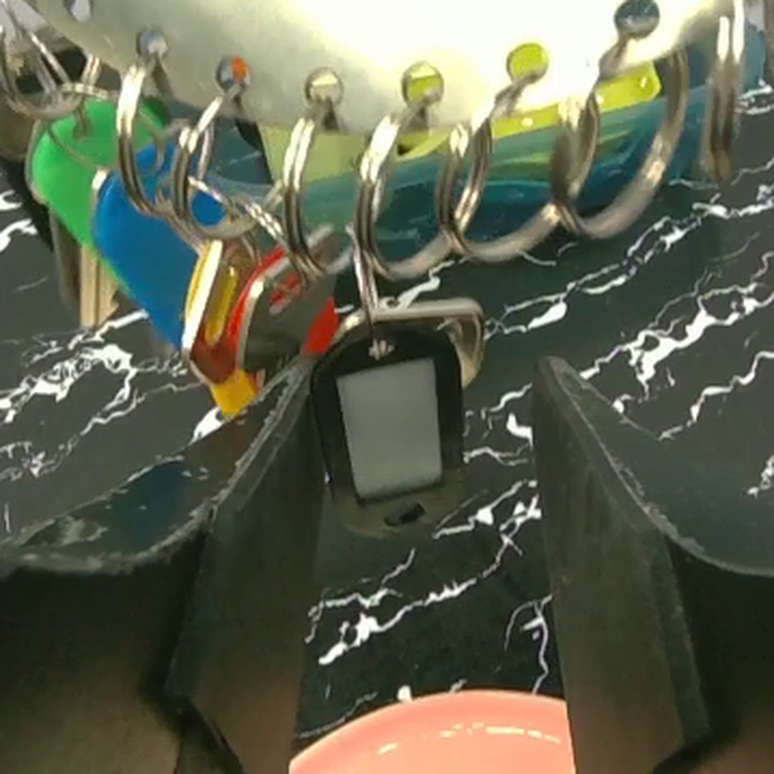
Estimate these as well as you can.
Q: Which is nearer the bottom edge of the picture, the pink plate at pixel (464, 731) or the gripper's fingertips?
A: the pink plate at pixel (464, 731)
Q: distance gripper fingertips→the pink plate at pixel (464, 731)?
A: 20.9 centimeters
